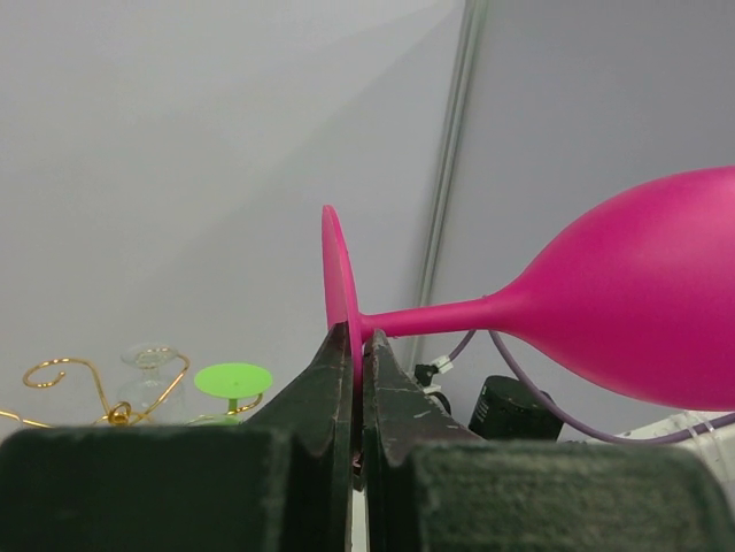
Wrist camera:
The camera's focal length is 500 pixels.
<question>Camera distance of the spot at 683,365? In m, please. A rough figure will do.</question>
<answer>Approximately 0.14 meters.</answer>
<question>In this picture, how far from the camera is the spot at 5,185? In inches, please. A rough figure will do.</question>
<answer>Estimated at 24 inches.</answer>
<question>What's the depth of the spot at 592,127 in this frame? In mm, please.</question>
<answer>That's 881 millimeters.</answer>
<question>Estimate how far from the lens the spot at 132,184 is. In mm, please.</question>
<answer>Depth: 707 millimeters.</answer>
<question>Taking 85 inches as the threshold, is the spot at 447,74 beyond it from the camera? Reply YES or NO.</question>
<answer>NO.</answer>
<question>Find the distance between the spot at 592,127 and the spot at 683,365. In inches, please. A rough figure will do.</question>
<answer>My estimate is 34 inches.</answer>
